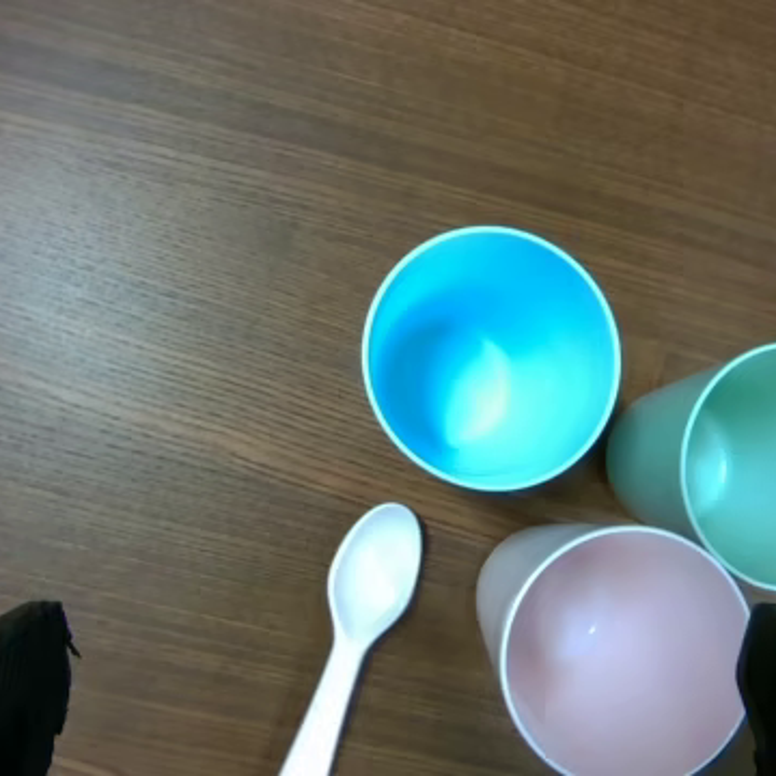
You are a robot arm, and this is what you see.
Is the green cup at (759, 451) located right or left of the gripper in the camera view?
right
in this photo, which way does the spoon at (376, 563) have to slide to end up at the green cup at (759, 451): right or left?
right
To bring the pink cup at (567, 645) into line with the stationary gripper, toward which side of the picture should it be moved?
left
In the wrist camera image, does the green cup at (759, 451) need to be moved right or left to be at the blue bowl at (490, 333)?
left
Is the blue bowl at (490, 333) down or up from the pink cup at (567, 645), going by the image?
up
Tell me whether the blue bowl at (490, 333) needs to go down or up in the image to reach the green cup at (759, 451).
down
